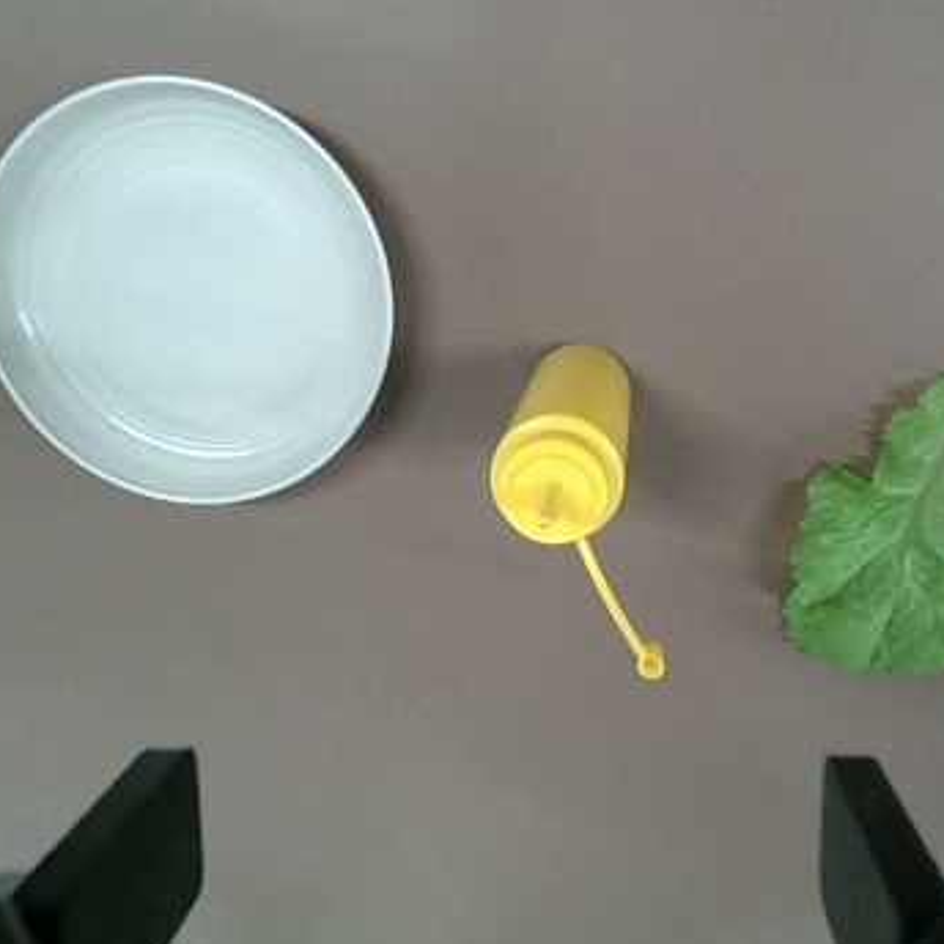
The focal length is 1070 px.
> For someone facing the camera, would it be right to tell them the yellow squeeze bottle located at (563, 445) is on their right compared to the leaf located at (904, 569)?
Yes
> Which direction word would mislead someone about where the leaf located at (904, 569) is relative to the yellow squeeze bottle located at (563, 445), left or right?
Left
